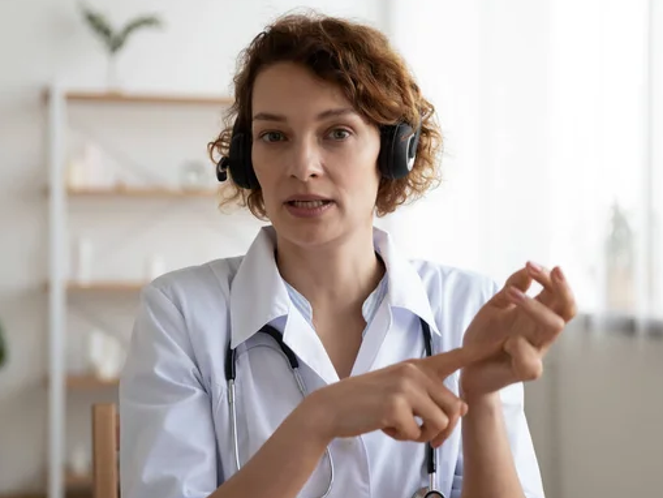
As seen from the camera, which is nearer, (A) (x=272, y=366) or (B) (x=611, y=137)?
(A) (x=272, y=366)

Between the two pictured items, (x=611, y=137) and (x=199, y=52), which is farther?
(x=199, y=52)

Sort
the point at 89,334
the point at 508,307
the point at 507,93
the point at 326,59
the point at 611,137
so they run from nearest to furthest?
1. the point at 508,307
2. the point at 326,59
3. the point at 611,137
4. the point at 507,93
5. the point at 89,334

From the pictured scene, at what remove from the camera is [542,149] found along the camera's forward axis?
11.8ft

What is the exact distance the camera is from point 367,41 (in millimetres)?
1554

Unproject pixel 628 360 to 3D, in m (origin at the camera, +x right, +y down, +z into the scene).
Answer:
(0.90, 0.34, 3.10)

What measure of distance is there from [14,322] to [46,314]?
0.15m

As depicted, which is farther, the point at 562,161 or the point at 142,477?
the point at 562,161

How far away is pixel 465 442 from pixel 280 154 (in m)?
0.48

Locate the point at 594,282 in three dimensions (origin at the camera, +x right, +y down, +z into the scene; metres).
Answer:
(0.84, 0.11, 3.27)

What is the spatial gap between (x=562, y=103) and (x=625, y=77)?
0.40 meters

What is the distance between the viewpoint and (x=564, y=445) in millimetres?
3466

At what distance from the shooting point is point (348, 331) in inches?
63.3

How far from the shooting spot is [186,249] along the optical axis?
4.93 m

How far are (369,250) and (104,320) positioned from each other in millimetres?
3405

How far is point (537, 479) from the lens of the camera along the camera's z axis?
1554 mm

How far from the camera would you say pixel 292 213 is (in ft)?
4.86

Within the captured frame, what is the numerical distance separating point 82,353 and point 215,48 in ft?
5.18

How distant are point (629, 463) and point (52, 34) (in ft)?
10.7

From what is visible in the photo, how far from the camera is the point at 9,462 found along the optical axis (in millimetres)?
4778

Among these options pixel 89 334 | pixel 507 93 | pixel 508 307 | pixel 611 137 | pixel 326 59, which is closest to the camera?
pixel 508 307

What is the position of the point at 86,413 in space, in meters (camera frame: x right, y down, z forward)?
(-1.16, 0.78, 4.86)

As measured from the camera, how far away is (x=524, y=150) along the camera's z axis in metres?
3.69
